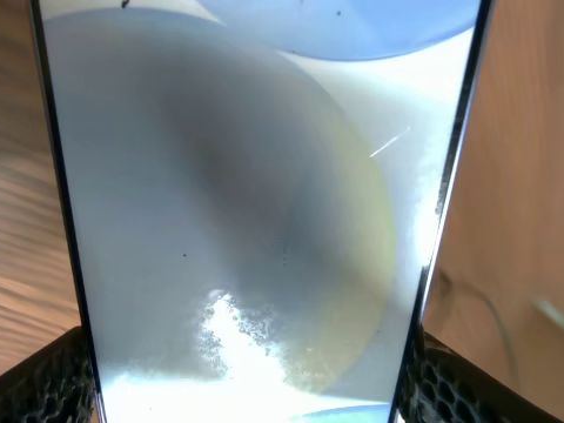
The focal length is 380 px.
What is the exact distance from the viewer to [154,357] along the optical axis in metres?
0.087

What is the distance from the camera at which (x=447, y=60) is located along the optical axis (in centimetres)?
7.0

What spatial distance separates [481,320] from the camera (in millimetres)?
709

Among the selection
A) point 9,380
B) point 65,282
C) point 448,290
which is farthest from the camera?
point 448,290

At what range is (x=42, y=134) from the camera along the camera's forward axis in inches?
5.90

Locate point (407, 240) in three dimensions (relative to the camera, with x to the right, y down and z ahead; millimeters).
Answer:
(26, 6, 83)

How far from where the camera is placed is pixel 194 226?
0.076 meters

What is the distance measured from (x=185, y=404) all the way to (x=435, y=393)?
5.8 cm

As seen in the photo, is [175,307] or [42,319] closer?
[175,307]

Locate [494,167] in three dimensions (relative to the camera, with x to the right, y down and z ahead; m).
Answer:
(0.207, -0.043, 0.386)

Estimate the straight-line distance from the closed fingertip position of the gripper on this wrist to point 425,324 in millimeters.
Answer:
528

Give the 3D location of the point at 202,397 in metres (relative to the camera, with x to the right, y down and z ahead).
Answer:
(-0.020, 0.046, 0.093)

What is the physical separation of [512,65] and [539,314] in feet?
2.562

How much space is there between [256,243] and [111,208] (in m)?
0.030

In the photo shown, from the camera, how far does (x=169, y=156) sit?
2.80 inches

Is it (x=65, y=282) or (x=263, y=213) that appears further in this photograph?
(x=65, y=282)

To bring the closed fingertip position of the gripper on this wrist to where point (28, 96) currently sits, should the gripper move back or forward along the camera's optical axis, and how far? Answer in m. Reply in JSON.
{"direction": "forward", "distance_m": 0.045}

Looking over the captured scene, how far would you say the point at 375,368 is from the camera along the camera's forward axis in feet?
0.308

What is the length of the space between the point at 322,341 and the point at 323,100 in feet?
0.176

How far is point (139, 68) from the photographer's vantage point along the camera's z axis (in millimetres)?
65

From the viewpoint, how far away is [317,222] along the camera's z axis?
8.0cm

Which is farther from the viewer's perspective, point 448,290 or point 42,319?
point 448,290

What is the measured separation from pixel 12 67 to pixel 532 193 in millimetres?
536

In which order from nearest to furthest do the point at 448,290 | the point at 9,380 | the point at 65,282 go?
the point at 9,380, the point at 65,282, the point at 448,290

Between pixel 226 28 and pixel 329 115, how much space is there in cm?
2.4

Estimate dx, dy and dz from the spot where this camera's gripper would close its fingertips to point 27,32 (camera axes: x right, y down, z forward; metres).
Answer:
(-0.083, -0.098, 0.034)

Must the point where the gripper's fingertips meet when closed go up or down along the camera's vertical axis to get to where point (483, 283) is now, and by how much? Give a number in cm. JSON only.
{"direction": "down", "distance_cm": 7.4}
